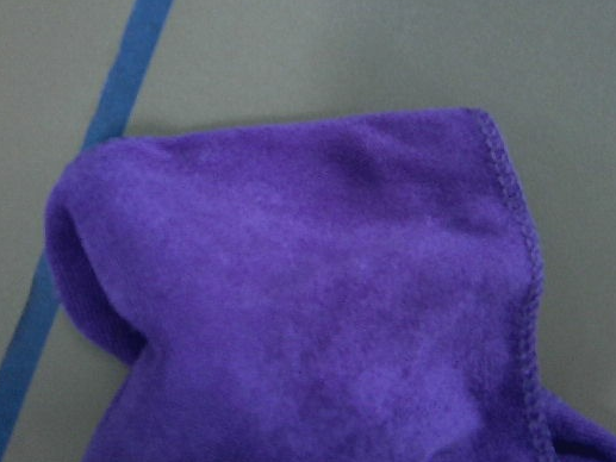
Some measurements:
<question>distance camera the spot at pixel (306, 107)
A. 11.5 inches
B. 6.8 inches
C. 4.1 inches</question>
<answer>B</answer>
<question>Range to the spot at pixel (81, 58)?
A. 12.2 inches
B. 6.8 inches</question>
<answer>B</answer>
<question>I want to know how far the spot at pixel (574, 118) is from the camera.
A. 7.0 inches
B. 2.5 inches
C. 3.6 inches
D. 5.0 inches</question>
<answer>A</answer>
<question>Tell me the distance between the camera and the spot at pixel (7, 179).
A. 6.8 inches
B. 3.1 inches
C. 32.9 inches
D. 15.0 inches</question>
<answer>A</answer>
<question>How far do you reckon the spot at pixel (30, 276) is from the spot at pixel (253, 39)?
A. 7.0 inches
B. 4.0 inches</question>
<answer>B</answer>
